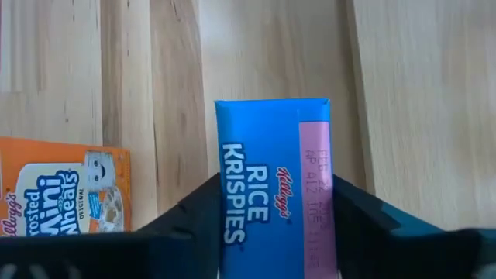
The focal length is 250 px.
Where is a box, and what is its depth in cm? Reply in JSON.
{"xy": [274, 131], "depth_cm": 8.7}
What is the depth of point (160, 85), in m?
0.216
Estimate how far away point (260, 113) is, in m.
0.087
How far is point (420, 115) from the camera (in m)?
0.166
